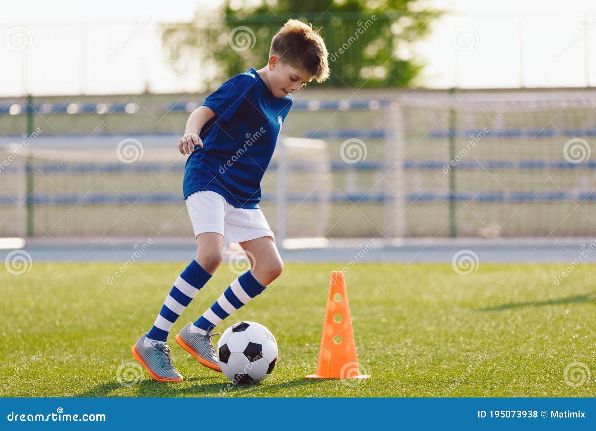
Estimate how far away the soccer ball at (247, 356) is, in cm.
603.1
